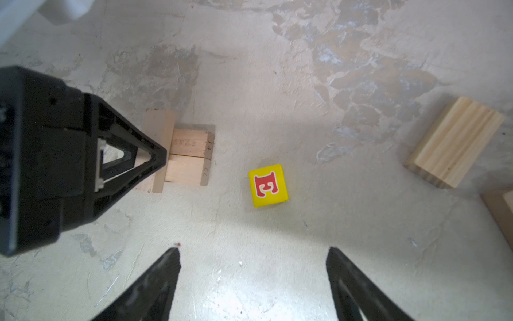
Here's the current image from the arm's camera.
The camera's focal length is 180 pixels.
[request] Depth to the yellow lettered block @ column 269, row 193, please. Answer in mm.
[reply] 147 mm.
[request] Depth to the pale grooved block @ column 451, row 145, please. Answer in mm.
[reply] 130 mm.
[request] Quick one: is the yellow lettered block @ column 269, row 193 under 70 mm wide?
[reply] Yes.
